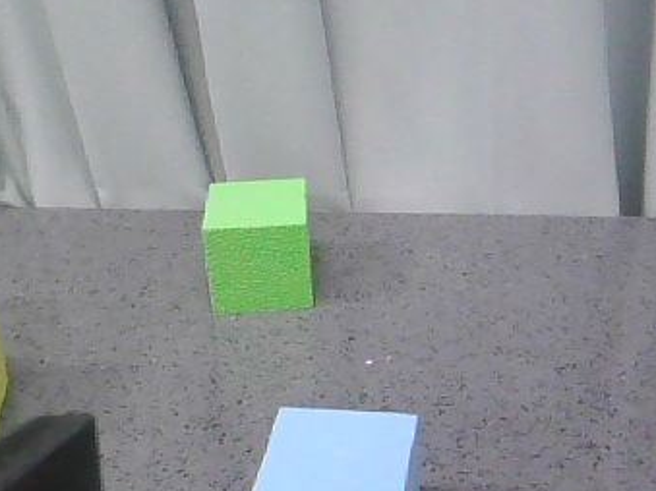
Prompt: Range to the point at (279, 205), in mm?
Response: 578 millimeters

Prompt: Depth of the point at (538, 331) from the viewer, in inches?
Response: 21.8 inches

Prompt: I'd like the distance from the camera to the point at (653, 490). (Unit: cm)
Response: 43.5 centimeters

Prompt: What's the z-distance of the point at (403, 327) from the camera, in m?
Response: 0.565 meters

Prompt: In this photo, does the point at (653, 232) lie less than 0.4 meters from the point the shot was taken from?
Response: no

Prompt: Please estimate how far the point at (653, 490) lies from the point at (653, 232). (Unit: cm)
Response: 25.4 centimeters

